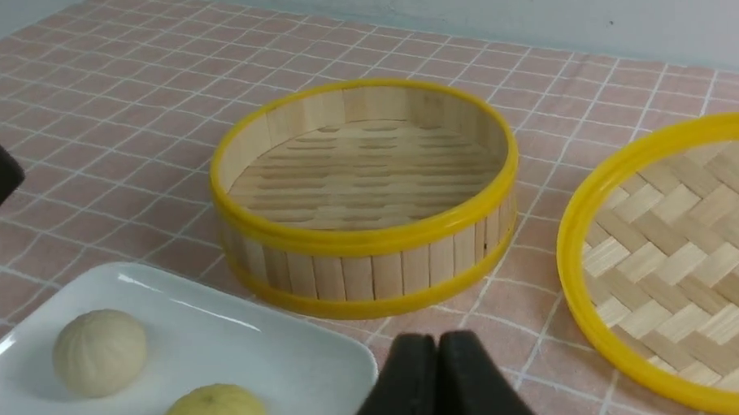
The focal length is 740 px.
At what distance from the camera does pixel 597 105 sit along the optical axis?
69.9 cm

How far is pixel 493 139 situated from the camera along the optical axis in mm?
562

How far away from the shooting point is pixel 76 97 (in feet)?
2.617

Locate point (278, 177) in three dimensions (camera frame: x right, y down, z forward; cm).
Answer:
(-7.1, -2.4, 58.2)

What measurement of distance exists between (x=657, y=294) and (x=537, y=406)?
11.8 centimetres

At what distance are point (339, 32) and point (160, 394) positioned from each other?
560mm

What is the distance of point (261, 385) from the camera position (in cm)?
43.9

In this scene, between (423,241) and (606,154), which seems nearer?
(423,241)

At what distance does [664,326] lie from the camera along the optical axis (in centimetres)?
44.2

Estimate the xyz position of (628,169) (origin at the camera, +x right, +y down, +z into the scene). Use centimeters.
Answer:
(19.2, -2.8, 53.7)

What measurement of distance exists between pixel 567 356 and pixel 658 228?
12.6cm

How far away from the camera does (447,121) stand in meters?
0.613

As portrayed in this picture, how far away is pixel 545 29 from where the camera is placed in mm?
809

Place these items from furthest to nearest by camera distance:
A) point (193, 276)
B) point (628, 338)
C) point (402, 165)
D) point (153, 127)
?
point (153, 127) → point (402, 165) → point (193, 276) → point (628, 338)

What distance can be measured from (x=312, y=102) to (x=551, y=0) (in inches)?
12.92

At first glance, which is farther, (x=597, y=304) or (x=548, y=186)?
(x=548, y=186)

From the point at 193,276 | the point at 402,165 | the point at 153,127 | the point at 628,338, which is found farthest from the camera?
the point at 153,127

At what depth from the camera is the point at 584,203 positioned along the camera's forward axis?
1.728 ft

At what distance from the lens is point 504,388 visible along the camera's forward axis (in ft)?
0.310

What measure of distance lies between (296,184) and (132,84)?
329 millimetres

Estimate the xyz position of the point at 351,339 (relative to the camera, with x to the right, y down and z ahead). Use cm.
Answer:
(-1.0, 7.8, 43.3)

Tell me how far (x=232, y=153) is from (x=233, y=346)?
159 millimetres

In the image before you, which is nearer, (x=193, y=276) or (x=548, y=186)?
(x=193, y=276)
